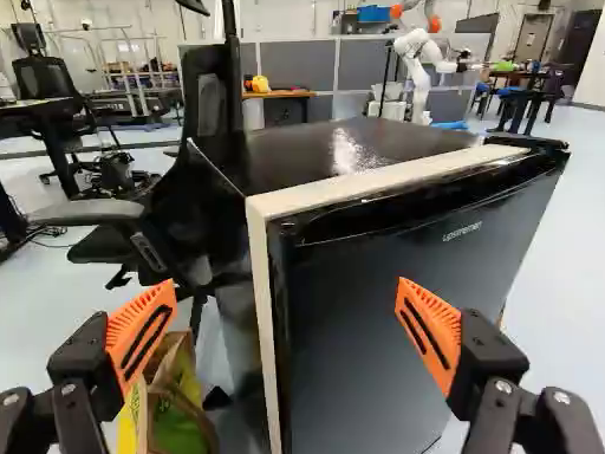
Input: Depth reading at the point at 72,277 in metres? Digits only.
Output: 1.383
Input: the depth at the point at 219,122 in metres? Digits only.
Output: 0.759
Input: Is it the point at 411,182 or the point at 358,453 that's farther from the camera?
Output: point at 358,453
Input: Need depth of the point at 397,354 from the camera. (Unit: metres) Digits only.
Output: 0.404
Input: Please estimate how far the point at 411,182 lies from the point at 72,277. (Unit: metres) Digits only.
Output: 1.725
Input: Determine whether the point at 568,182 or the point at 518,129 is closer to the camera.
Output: point at 568,182
